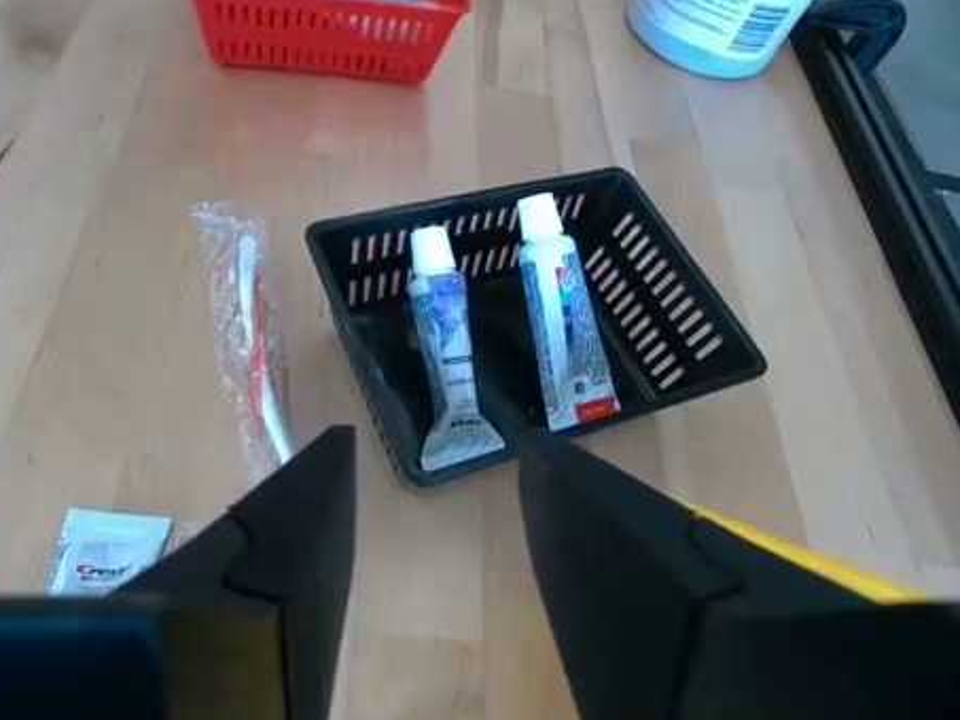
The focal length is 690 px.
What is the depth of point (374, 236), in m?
0.279
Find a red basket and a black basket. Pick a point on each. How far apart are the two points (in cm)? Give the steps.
Red basket: at (272, 26), depth ≈ 36.0 cm
Black basket: at (683, 352), depth ≈ 29.4 cm
Difference in the image plane ≈ 25.3 cm
Depth difference = 36.0 - 29.4 = 6.6 cm
Straight-line distance = sqrt(difference in the image plane^2 + depth difference^2) = sqrt(25.3^2 + 6.6^2) = 26.1 cm
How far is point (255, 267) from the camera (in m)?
0.318
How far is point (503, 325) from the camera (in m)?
0.321
